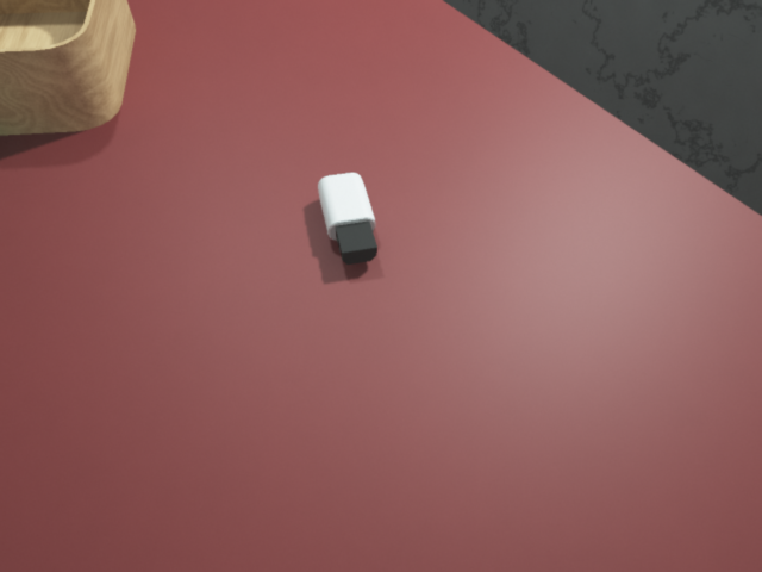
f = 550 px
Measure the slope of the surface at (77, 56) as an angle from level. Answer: 90°
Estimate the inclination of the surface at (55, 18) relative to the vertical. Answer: 89°
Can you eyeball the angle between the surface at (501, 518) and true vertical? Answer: 90°
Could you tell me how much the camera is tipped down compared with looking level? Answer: 55°
